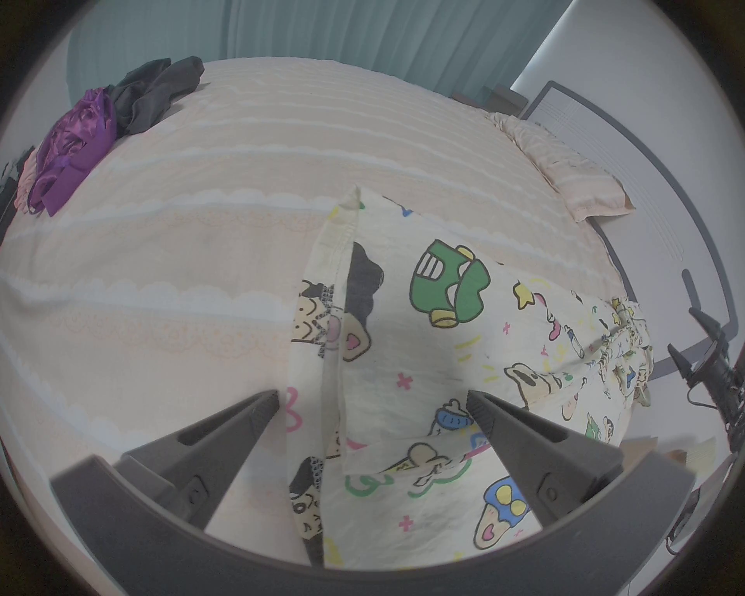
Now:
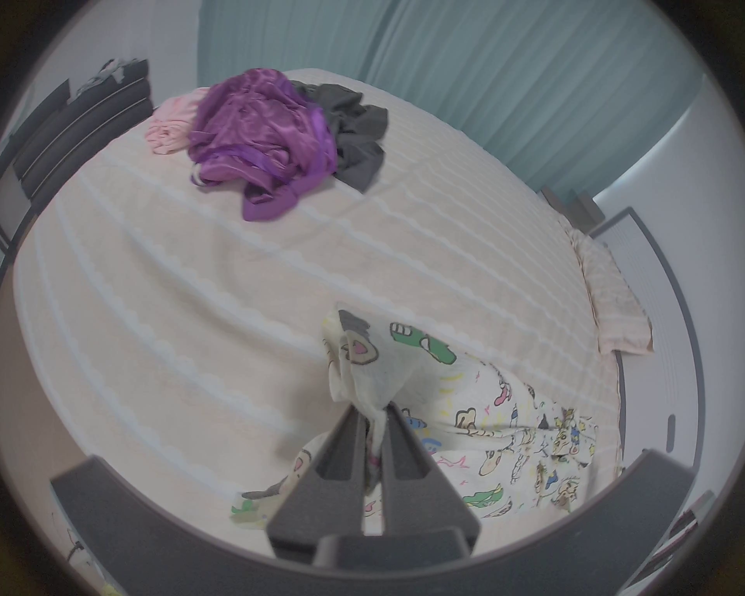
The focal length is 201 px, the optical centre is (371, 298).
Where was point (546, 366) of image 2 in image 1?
[489, 222]
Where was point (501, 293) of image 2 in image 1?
[357, 141]
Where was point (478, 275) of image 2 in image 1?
[303, 131]
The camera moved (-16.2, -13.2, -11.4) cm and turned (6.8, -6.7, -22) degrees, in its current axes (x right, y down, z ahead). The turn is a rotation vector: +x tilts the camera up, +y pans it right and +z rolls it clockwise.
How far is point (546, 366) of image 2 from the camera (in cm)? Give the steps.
Match in image 1: (489, 222)
Lens distortion: too large to triangulate
Depth by eye ≈ 29.4 cm
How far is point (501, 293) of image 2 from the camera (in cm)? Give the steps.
Match in image 1: (357, 141)
Lens distortion: too large to triangulate
Depth by eye ≈ 31.9 cm
